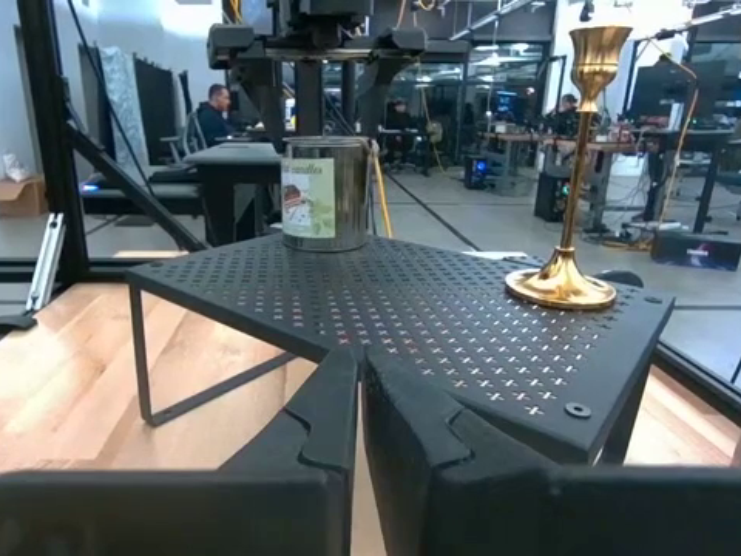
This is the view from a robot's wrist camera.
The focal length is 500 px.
forward reach from the gripper tips to the paper tag near (307, 210) = 298mm.
TCP lateral offset to the paper tag near (307, 210) = 15mm to the left.
